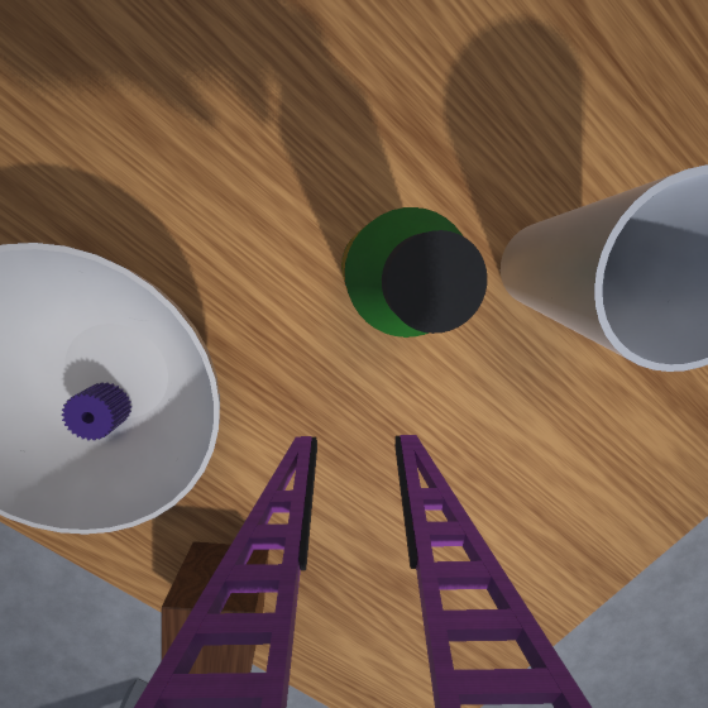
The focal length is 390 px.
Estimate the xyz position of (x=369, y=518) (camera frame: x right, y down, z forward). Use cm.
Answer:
(1.2, 12.8, 30.2)

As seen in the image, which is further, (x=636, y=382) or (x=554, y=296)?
(x=636, y=382)

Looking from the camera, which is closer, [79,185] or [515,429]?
[79,185]

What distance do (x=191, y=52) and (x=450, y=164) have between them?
0.530ft

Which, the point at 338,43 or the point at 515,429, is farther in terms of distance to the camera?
the point at 515,429

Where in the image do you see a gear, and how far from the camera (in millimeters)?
[96, 411], 240 millimeters

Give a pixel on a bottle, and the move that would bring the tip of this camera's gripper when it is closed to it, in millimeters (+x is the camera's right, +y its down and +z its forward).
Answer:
(416, 273), offset (18, -49, 1)

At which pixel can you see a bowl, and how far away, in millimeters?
(77, 349), 253 millimeters

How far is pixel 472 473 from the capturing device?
296 mm

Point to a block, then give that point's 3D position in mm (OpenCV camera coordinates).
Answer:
[186,598], at (-109, 159, 251)

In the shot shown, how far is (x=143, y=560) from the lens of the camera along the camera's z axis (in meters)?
0.301

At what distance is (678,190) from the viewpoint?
15.9 centimetres

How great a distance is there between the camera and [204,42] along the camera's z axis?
0.217 meters

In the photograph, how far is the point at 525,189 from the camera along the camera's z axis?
0.245 metres

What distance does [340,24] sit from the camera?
21.8 cm

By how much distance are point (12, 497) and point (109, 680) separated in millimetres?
1312

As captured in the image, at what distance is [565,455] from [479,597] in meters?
0.142

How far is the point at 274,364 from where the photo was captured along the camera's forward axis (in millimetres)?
266

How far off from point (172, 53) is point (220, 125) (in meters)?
0.043

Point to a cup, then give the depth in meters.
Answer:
(636, 272), 0.212 meters

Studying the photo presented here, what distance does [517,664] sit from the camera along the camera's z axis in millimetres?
348

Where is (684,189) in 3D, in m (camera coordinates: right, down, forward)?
(0.134, -0.067, 0.157)
